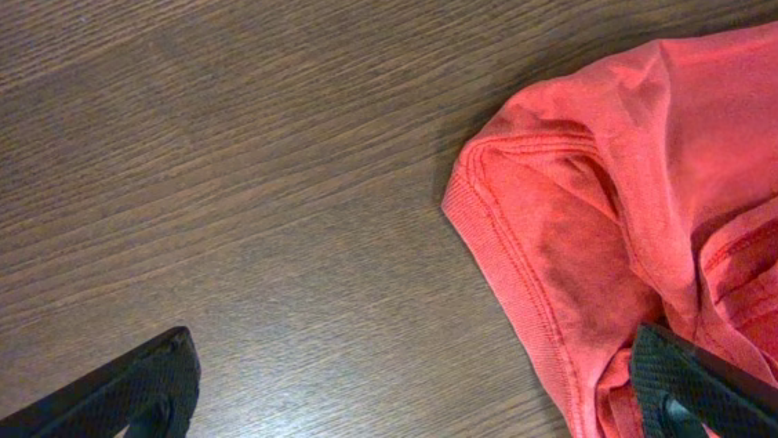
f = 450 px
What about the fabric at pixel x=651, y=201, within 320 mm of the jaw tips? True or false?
True.
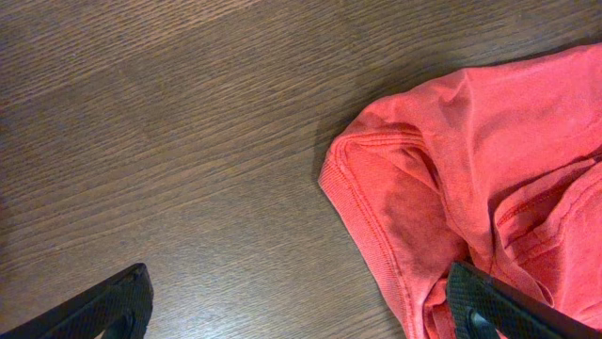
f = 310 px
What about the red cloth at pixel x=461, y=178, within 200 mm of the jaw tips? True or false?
True.
